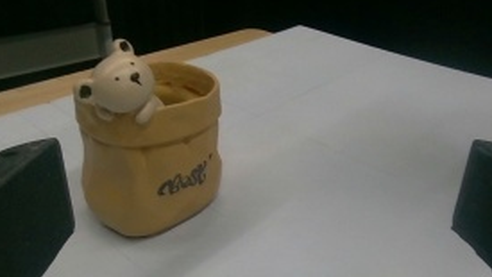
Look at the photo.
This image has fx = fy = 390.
**Question:** How wide is the pot where the fingers would close on it (centimeters)?
**Answer:** About 7.1 centimeters.

**Question:** How far off is the pot from whoever took this picture (centimeters)?
**Answer:** The depth is 19.3 centimeters.

